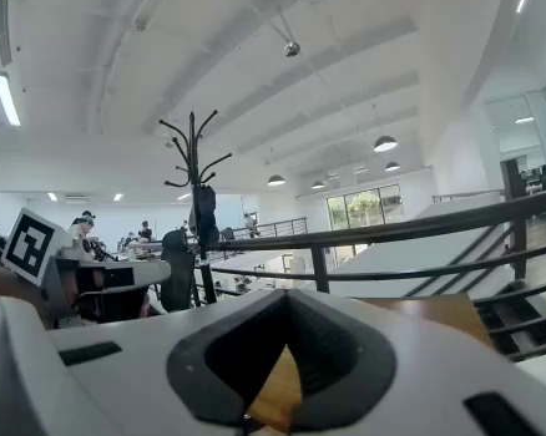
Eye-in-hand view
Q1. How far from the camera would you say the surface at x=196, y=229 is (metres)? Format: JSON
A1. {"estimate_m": 0.890}

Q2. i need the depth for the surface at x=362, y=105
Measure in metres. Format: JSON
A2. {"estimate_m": 3.941}

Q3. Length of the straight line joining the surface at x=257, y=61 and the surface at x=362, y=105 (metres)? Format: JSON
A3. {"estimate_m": 2.832}

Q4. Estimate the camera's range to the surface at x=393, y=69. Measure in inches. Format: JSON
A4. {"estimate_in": 108.0}

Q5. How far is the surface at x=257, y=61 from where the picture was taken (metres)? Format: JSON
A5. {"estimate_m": 2.712}

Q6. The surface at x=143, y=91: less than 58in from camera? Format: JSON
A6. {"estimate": false}

